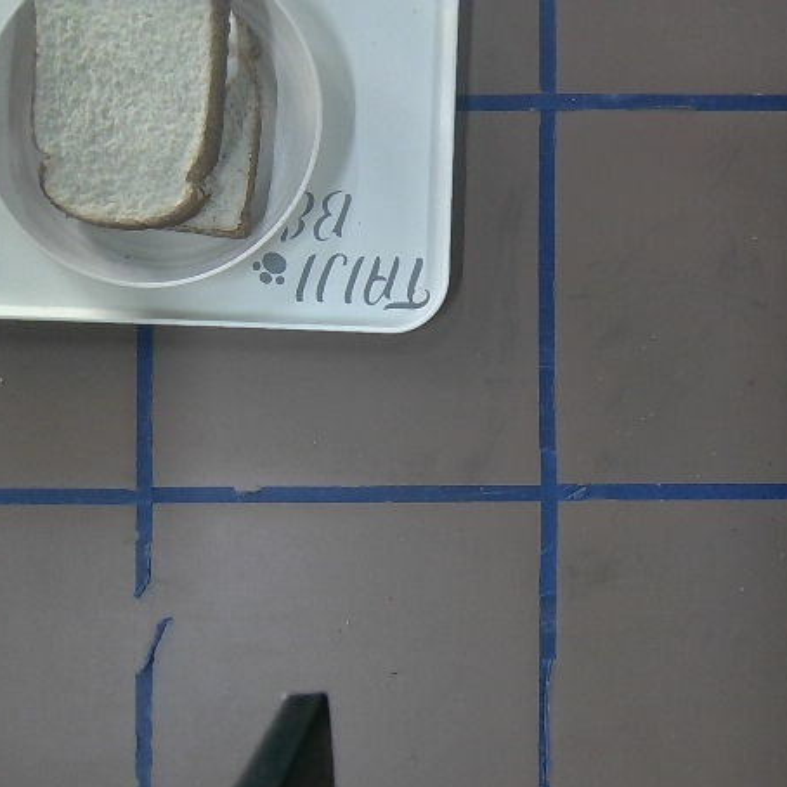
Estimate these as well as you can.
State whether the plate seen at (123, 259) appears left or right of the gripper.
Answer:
Left.
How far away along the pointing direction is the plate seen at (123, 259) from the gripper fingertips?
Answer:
0.341 meters.
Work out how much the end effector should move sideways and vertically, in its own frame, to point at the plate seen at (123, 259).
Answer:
0.248 meters to the left / 0.116 meters up.
